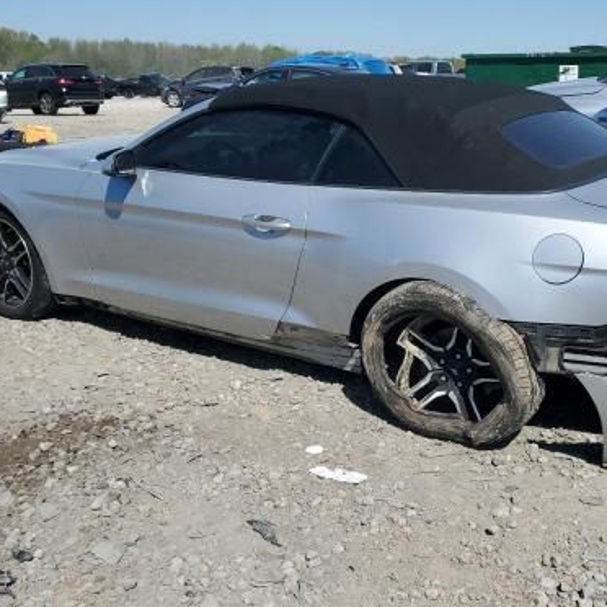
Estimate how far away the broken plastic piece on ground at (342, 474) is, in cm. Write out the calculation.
Edges: (310, 469), (366, 481)
Physical span ≈ 22.9 cm
Apparent span = sqrt((366 - 310)^2 + (481 - 469)^2) = 57 px
Focal length ≈ 830 px
Depth = focal length * physical span / apparent span = 830 * 22.9 / 57 = 333.5 cm
